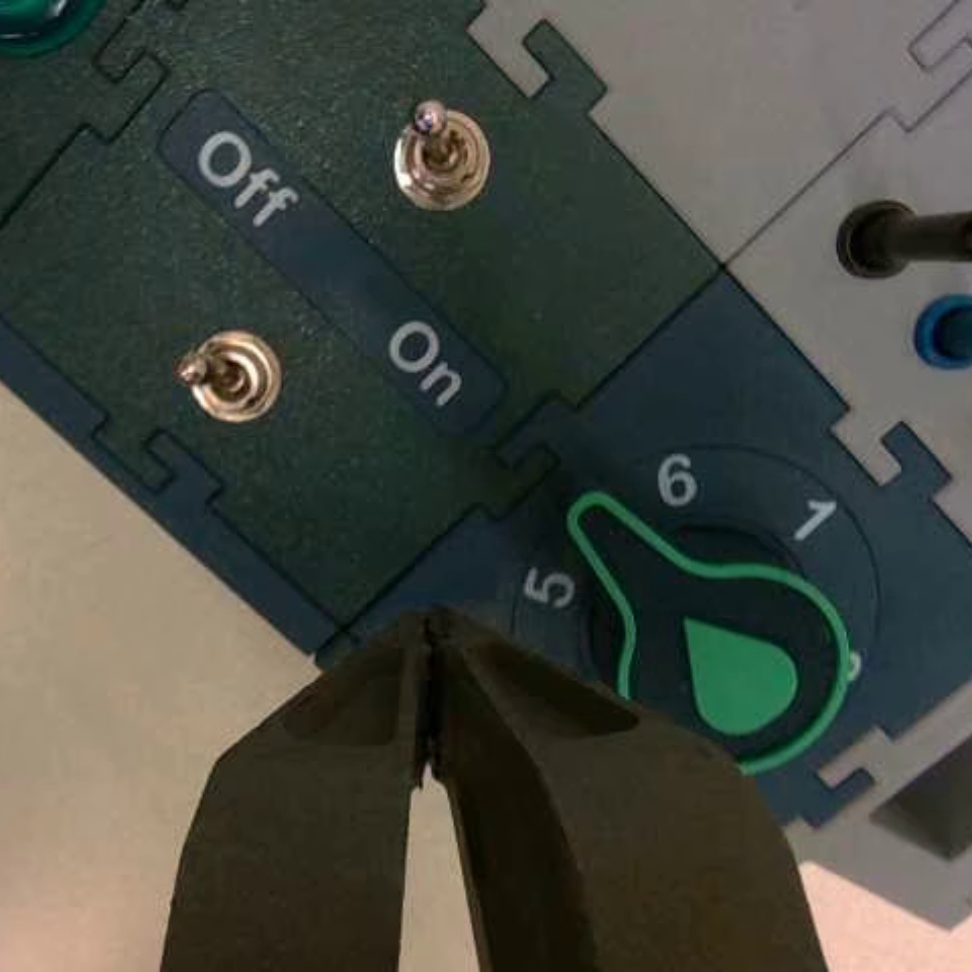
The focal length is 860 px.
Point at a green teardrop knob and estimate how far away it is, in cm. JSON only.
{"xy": [721, 653], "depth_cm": 15.2}
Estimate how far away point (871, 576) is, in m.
0.17
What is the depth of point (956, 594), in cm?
16.9
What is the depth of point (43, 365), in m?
0.16
